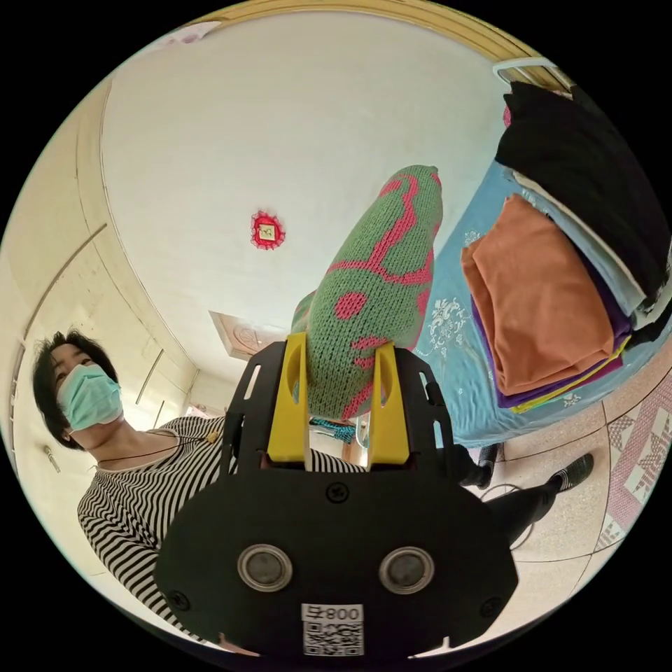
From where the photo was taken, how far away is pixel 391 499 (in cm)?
4.3

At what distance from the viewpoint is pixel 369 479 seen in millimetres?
48
